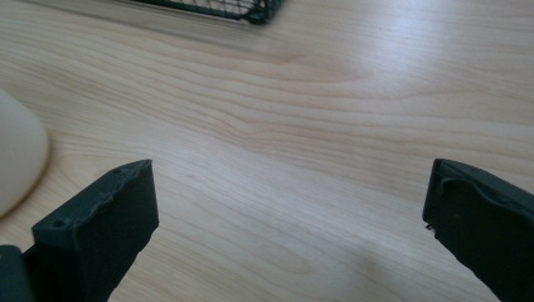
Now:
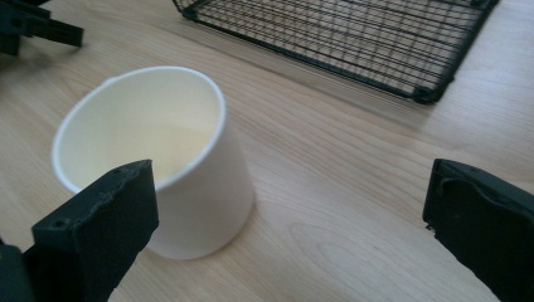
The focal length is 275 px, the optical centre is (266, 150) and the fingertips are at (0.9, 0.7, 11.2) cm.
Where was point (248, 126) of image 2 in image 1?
[62, 78]
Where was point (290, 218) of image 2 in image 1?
[97, 166]
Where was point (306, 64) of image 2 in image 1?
[139, 5]
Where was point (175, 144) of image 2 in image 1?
out of view
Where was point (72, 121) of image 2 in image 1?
out of view
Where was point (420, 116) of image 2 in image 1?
[253, 36]
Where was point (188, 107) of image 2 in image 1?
out of view
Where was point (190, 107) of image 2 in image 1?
out of view
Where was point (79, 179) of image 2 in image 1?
out of view
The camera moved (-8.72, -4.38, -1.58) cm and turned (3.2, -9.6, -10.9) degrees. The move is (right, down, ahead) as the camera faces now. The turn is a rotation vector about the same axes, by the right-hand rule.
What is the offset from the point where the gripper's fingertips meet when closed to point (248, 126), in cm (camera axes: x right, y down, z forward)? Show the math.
In image 1: (62, 78)
Lens distortion: small
Corrected for the turn = (62, 78) rotated by (-3.2, 9.6, 10.9) degrees = (142, 71)
Parallax in x = 142 - 248 = -106 px
Pixels from centre = 142 - 266 = -124 px
Depth = (focal length * move right - pixels from centre * move ahead) / parallax = (275 * (-8.72) - (-124) * (-1.58)) / (-106) = (-2398 - 195.92) / (-106) = -2593.92 / (-106) = 24.5 cm
Right of the camera = (x - centre x) * depth / focal length = (248 - 266) * 24.5 / 275 = -1.6 cm
Down from the camera = (y - centre y) * depth / focal length = (126 - 150) * 24.5 / 275 = -2.1 cm
Offset = (right, down, depth) - fingertips = (-1.6, -2.1, 24.5) - (0.9, 0.7, 11.2) = (-2.5, -2.8, 13.3) cm
Between the fingers? no
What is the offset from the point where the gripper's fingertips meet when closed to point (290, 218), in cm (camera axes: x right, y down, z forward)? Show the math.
In image 1: (97, 166)
Lens distortion: small
Corrected for the turn = (97, 166) rotated by (-3.2, 9.6, 10.9) degrees = (153, 154)
Parallax in x = 153 - 290 = -137 px
Pixels from centre = 153 - 266 = -113 px
Depth = (focal length * move right - pixels from centre * move ahead) / parallax = (275 * (-8.72) - (-113) * (-1.58)) / (-137) = (-2398 - 178.54) / (-137) = -2576.54 / (-137) = 18.8 cm
Right of the camera = (x - centre x) * depth / focal length = (290 - 266) * 18.8 / 275 = 1.6 cm
Down from the camera = (y - centre y) * depth / focal length = (218 - 150) * 18.8 / 275 = 4.6 cm
Offset = (right, down, depth) - fingertips = (1.6, 4.6, 18.8) - (0.9, 0.7, 11.2) = (0.7, 3.9, 7.6) cm
Between the fingers? no
